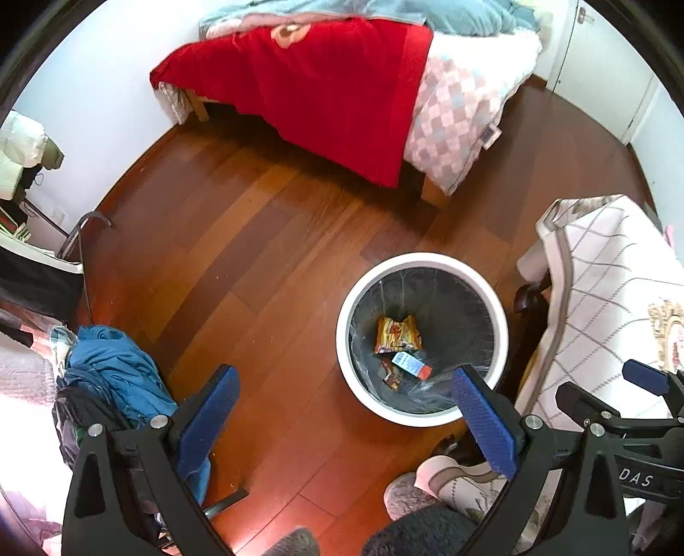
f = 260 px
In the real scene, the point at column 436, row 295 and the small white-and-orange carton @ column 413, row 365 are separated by 17.6 cm, point to point.
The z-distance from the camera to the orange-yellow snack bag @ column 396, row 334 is 54.2 cm.
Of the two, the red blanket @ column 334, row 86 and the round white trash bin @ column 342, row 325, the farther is the red blanket.
